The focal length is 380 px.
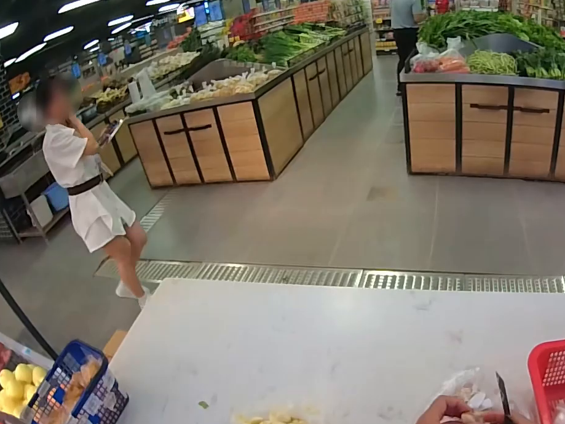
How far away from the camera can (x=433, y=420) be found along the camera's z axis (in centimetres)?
36.3

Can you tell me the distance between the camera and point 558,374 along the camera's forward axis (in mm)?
469

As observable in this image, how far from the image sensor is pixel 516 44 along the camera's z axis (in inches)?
94.92

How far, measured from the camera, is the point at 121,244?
6.609 ft

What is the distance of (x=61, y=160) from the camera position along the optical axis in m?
1.615

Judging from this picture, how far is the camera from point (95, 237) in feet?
5.917

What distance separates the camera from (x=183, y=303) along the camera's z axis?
0.969 metres

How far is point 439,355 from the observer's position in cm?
63.8
